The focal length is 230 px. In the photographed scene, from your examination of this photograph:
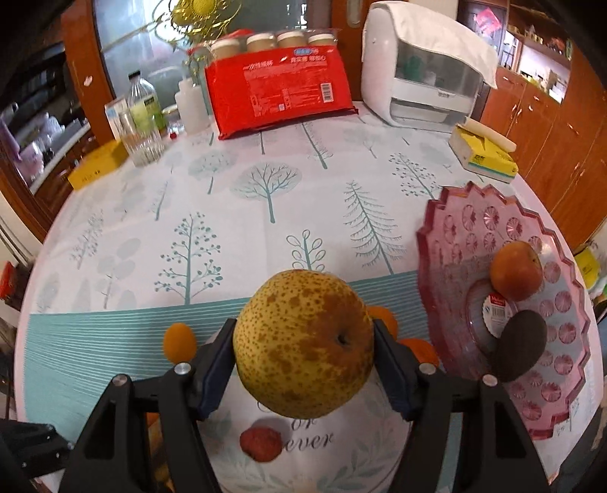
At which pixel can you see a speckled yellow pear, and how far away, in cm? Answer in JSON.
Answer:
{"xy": [303, 343], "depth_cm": 7.8}

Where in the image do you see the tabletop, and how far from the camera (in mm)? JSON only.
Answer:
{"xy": [235, 212], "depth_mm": 274}

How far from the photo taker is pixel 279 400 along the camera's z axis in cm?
7.5

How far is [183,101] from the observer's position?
353 mm

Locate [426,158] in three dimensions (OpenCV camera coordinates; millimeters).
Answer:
(219, -184, 346)

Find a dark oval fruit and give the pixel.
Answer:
(521, 345)

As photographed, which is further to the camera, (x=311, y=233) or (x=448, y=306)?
(x=311, y=233)

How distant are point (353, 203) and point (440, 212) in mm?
118

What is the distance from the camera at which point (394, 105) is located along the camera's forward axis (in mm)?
367

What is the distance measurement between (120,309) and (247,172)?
0.256 m

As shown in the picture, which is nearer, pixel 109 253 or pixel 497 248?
pixel 497 248

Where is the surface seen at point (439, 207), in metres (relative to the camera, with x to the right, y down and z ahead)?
(0.123, -0.049, 0.182)

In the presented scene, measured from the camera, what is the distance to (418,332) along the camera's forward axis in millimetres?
191

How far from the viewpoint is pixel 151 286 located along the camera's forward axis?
0.220m

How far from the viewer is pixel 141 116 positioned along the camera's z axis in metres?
0.351

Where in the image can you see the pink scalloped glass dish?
(463, 228)

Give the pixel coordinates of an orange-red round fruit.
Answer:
(516, 271)

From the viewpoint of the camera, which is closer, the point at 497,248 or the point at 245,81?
the point at 497,248

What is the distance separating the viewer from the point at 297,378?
7.4 centimetres

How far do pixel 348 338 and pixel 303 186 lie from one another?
0.246m

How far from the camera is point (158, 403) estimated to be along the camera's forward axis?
5.3 cm

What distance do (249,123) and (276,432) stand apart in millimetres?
444
